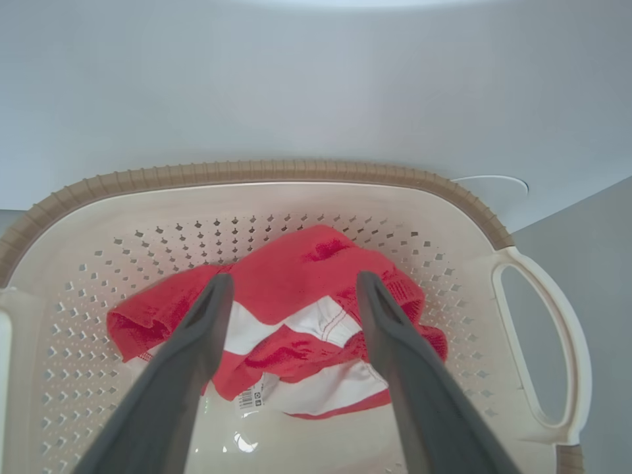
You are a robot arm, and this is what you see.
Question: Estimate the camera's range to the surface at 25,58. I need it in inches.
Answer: The surface at 25,58 is at a depth of 5.1 in.

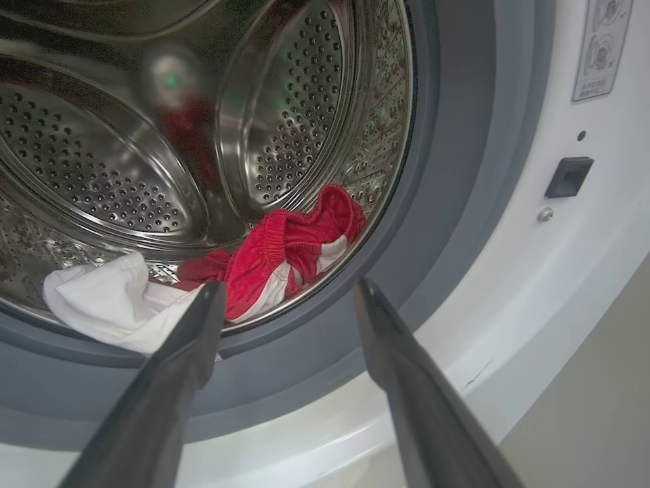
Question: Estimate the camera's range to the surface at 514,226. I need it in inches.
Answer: The surface at 514,226 is at a depth of 6.7 in.

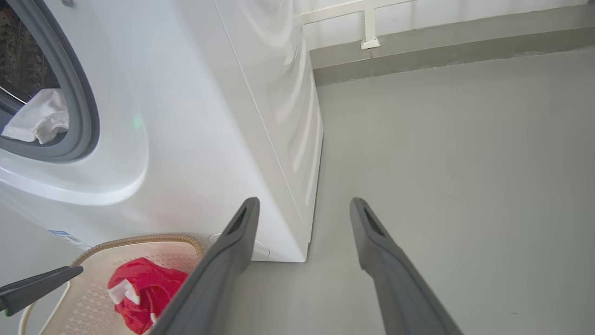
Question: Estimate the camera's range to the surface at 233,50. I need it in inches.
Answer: The surface at 233,50 is at a depth of 8.3 in.

